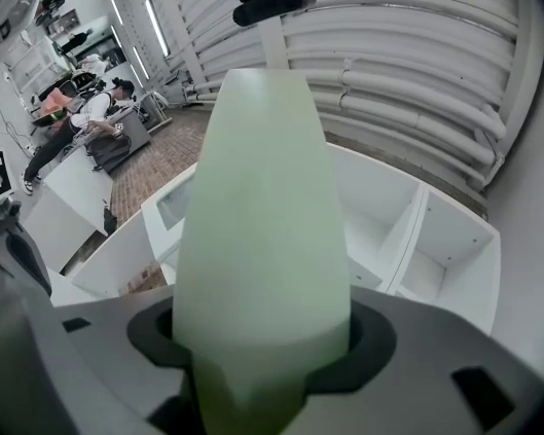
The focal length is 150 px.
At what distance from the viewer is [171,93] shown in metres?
2.59

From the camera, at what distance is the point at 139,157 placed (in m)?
1.56

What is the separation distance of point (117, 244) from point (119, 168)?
207.6cm

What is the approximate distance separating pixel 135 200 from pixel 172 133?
4.493 feet

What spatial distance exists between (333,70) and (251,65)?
128.5 cm

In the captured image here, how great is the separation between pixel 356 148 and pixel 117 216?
1.94 meters

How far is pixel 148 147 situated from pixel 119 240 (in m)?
2.02

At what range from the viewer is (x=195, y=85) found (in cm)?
175.8

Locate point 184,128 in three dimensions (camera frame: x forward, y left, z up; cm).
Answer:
(179.9, 123.4, 127.3)

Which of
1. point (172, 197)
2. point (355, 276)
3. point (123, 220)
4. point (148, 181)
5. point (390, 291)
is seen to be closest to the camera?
point (390, 291)

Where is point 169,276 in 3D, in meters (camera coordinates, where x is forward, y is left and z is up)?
(0.314, 0.240, -0.144)

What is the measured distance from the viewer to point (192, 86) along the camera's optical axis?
185.2 centimetres

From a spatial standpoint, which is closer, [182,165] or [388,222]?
[388,222]

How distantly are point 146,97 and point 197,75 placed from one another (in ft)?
3.31

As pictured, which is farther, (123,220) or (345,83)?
(123,220)

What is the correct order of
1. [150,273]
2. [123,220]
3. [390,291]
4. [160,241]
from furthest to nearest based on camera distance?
[123,220], [150,273], [160,241], [390,291]

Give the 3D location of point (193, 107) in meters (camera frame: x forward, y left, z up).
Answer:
(2.496, 1.572, 2.254)

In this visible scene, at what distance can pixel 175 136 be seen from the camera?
1676mm

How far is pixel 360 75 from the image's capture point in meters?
0.64

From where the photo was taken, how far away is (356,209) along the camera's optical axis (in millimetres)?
592

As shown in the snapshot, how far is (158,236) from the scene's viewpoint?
1.183 ft

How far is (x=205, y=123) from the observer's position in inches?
66.96
